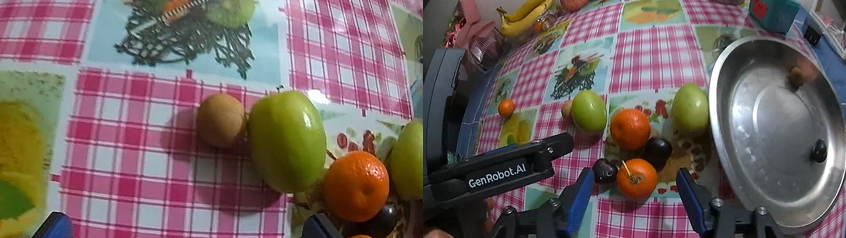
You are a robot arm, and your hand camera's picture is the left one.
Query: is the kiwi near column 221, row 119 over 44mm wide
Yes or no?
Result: no
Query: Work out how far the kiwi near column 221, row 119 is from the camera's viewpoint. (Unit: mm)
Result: approximately 132mm
